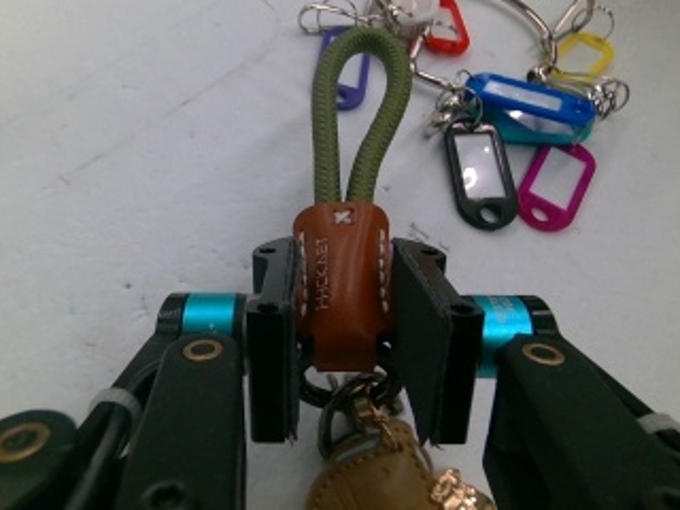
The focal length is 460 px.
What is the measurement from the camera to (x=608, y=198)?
0.609ft

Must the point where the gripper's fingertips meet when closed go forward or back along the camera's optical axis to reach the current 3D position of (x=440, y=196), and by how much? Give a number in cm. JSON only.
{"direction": "forward", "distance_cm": 5.8}

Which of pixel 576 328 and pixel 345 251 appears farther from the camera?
pixel 576 328

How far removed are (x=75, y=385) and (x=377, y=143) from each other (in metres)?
0.103

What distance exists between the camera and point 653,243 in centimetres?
17.8

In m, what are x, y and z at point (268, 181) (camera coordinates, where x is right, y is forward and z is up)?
(-0.025, 0.162, 0.026)

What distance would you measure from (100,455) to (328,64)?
103 mm

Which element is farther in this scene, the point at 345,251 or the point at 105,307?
the point at 105,307

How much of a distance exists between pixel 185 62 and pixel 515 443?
0.179 m

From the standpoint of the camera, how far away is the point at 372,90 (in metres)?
0.193

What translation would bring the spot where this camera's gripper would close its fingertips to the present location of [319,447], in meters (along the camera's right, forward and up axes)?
(-0.005, 0.001, -0.041)

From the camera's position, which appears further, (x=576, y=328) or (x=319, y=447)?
(x=576, y=328)

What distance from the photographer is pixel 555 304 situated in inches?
6.21

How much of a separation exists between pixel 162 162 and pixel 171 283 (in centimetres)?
4.8

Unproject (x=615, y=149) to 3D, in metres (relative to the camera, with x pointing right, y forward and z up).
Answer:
(0.113, 0.200, 0.043)

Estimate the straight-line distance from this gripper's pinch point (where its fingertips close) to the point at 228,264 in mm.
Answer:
46

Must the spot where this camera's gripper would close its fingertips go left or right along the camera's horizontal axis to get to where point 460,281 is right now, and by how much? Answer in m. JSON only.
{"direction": "right", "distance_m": 0.040}

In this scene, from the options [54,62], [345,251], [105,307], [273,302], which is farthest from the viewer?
[54,62]

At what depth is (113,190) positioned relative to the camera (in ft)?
0.490

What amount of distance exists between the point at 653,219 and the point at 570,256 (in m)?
0.042

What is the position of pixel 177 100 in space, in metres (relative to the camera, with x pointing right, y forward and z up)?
(-0.063, 0.173, 0.059)

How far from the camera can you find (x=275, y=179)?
16.3 centimetres

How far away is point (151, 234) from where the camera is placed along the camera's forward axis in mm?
144

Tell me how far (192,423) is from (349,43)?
0.103 m

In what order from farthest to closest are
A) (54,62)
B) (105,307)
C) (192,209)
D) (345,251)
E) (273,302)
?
1. (54,62)
2. (192,209)
3. (105,307)
4. (345,251)
5. (273,302)

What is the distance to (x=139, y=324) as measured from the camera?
13.0 cm

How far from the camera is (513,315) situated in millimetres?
82
